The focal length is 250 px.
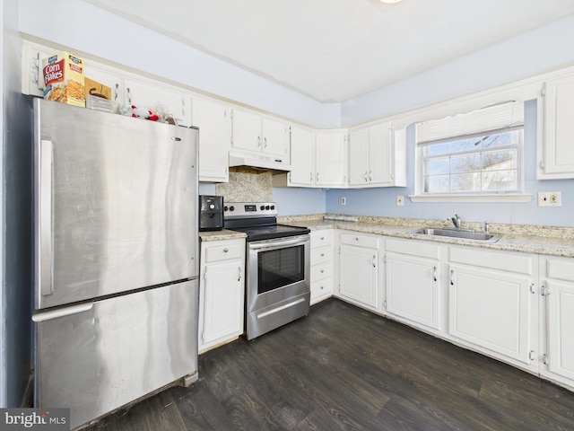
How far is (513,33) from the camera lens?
2051mm

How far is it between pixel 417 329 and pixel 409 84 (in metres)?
2.60

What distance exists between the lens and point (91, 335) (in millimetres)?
1284

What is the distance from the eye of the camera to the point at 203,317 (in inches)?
75.2

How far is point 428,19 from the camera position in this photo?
6.16 ft

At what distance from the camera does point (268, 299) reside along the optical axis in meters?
2.24

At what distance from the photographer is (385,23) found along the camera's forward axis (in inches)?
76.1

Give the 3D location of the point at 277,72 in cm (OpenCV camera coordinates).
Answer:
(-10, -158, 270)

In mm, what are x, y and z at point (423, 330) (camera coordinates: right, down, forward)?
(1263, 1064, 2264)

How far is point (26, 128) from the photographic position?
58.6 inches

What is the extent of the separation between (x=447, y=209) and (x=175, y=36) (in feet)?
10.2

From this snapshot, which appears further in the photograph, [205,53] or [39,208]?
[205,53]

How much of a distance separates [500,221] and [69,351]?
130 inches

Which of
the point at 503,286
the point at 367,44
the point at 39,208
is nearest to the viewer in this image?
the point at 39,208

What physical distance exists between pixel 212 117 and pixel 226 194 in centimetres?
81

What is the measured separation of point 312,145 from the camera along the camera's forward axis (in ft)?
10.6

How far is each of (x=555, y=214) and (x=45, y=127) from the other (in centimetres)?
345

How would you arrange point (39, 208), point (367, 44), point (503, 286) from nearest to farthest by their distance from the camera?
point (39, 208), point (503, 286), point (367, 44)

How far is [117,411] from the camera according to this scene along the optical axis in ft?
4.70

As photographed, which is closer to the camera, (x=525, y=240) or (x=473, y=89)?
(x=525, y=240)

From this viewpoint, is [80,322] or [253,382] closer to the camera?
[80,322]

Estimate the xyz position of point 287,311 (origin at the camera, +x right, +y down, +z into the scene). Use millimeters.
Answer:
(4, 934, 2396)

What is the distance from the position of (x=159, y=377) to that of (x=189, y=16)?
2.56 m
